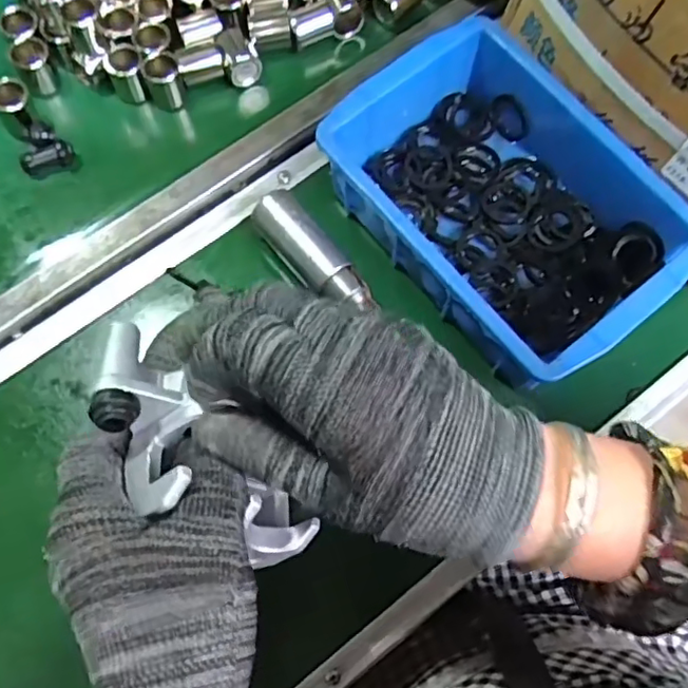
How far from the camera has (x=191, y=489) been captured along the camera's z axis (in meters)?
0.230

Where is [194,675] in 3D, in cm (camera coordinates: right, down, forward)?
(-4.8, 10.7, 19.8)

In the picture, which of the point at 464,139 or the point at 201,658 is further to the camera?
the point at 464,139

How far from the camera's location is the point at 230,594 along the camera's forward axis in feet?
0.696

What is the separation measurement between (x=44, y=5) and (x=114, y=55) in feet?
0.172

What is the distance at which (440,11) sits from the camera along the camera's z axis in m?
0.468

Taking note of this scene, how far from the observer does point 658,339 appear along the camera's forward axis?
0.408 meters

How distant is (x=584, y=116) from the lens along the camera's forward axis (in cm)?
39.0

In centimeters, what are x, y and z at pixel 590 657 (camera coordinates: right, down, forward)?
(14.1, 18.0, 35.0)

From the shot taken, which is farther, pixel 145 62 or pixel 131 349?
pixel 145 62

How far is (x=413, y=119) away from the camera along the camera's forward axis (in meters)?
0.444

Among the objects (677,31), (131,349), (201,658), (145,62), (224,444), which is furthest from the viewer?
(145,62)

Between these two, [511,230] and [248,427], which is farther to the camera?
[511,230]

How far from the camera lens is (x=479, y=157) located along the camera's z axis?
1.426 feet

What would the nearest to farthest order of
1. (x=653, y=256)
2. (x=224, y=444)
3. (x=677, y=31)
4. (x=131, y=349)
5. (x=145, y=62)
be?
(x=224, y=444), (x=131, y=349), (x=677, y=31), (x=653, y=256), (x=145, y=62)

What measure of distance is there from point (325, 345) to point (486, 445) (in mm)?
68

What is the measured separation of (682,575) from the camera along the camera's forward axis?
0.737 ft

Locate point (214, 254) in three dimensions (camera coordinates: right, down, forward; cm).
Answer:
(-8.3, -5.6, 41.7)

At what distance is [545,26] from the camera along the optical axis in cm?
39.6

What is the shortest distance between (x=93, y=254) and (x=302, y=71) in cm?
20.3

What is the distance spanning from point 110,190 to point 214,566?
0.989 ft

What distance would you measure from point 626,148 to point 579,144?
1.21 inches

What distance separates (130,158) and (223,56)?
0.093 meters
